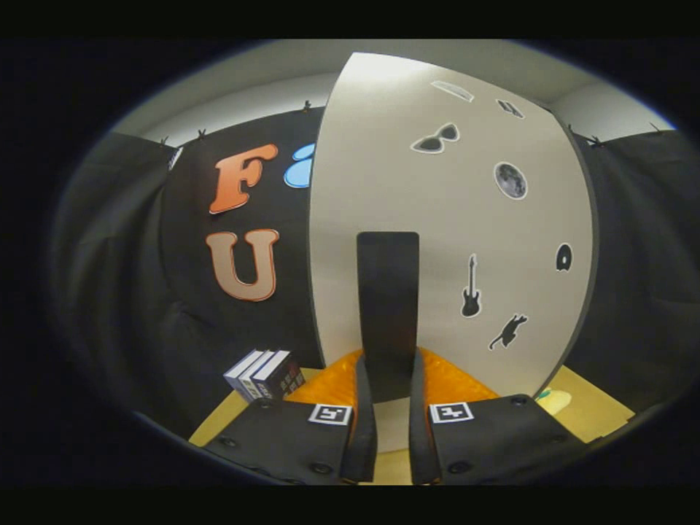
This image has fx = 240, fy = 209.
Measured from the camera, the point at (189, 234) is 85.3 centimetres away.
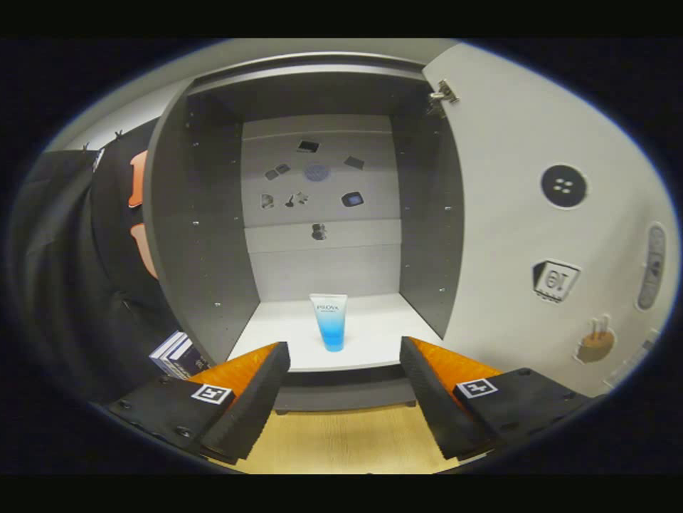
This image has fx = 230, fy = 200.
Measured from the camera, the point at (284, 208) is 54.5 centimetres away.
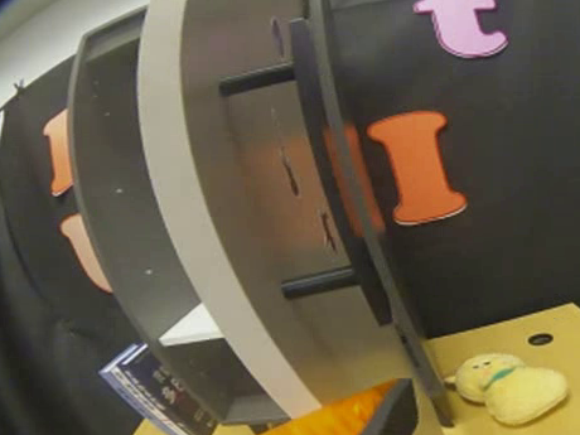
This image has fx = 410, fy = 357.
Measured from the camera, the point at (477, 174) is 90.0 centimetres away.
